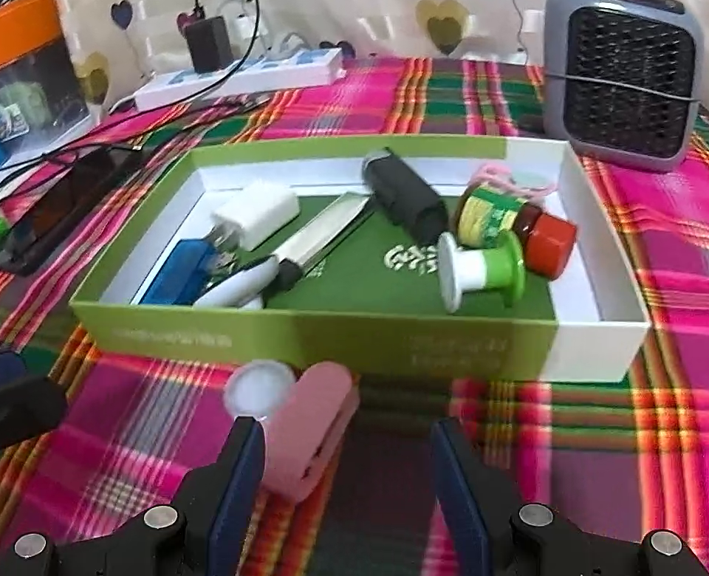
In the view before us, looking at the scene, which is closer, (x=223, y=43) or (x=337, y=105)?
(x=337, y=105)

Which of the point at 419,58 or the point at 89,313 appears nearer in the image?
the point at 89,313

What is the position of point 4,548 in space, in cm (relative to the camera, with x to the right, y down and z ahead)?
(-14.6, 10.6, 12.3)

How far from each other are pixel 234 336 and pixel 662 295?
20.1 cm

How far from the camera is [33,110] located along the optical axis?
1.524 ft

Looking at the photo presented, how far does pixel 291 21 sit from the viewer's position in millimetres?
502

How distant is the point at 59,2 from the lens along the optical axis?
0.392 meters

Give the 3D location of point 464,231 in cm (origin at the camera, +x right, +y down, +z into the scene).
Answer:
(5.2, -2.7, 21.1)

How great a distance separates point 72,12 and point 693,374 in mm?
681

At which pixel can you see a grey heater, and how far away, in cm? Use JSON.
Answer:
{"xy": [620, 71], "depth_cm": 23.6}

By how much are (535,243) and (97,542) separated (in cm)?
19.4

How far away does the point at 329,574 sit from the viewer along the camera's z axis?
0.122 meters

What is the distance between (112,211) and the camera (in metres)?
0.305

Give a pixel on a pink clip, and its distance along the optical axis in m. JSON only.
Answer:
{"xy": [306, 440], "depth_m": 0.135}

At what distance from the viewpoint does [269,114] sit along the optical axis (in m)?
0.395

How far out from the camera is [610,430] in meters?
0.145

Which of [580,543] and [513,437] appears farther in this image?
[513,437]

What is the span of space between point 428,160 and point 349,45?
1.149ft

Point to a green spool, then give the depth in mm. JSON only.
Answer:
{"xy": [484, 270], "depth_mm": 181}

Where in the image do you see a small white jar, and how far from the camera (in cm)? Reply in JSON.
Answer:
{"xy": [258, 388], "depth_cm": 15.6}

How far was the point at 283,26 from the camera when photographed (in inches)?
19.96
